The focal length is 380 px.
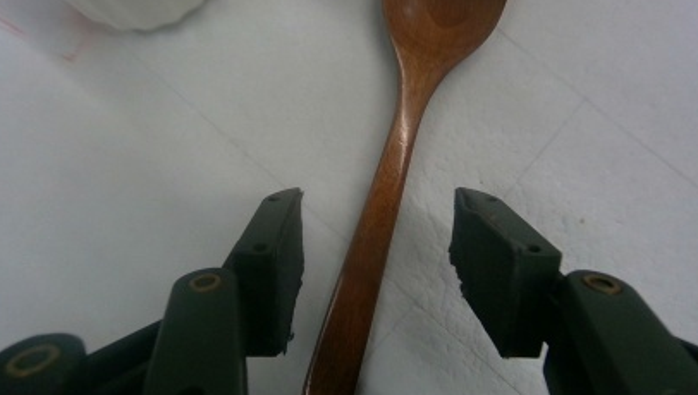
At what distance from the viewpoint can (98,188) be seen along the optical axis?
129 millimetres

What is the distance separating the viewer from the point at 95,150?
0.13 m

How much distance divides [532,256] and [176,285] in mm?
64

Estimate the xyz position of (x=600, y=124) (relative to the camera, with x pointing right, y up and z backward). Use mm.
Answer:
(88, 26, -131)

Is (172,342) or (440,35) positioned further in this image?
(440,35)

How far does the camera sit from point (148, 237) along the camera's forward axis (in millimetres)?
128

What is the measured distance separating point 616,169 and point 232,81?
0.14 m

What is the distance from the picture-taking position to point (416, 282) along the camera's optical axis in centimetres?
12.8

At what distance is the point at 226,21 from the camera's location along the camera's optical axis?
134mm

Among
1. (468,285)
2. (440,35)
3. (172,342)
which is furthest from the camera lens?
(440,35)

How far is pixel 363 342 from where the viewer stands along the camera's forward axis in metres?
0.12

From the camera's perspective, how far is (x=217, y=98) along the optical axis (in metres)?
0.13

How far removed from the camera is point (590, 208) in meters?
0.13

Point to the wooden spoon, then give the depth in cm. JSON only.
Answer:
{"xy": [403, 153], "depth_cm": 12.4}

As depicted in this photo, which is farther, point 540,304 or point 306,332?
point 306,332

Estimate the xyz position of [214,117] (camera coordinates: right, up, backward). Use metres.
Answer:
(-0.048, 0.028, -0.131)

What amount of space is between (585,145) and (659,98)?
3.1 cm

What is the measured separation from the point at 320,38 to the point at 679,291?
0.497 feet
